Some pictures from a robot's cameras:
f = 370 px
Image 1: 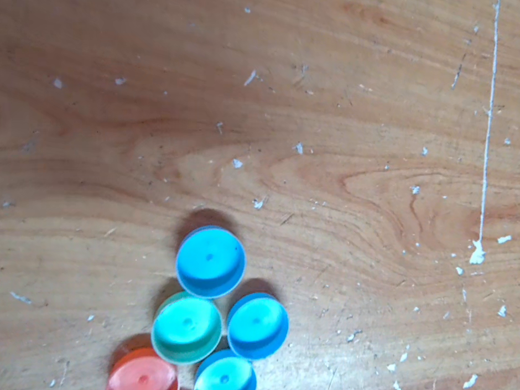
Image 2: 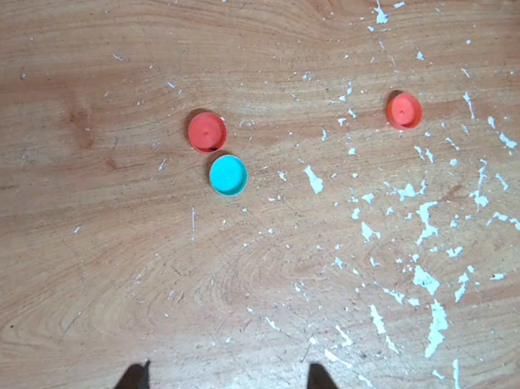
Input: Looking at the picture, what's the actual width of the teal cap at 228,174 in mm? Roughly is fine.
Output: 28 mm
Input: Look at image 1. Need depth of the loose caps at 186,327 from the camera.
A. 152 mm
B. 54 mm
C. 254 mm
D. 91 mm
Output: A
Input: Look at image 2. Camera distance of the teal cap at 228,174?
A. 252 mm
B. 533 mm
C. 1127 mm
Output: A
